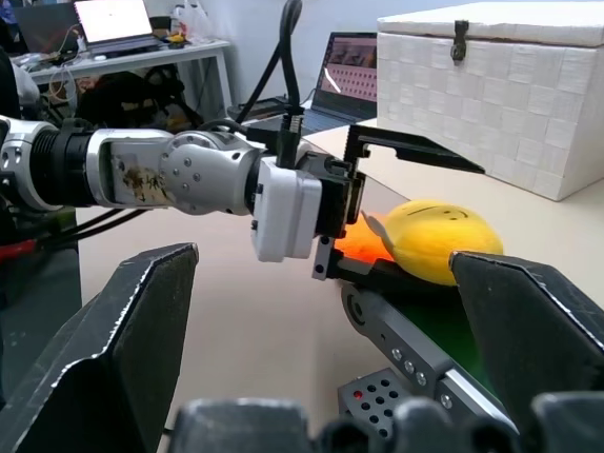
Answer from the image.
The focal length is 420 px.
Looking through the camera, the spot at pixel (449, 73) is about 55 centimeters away.
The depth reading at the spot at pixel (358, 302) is 28 centimeters.
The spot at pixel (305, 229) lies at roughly 21 centimeters from the camera.
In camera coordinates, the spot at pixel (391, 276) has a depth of 27 centimeters.
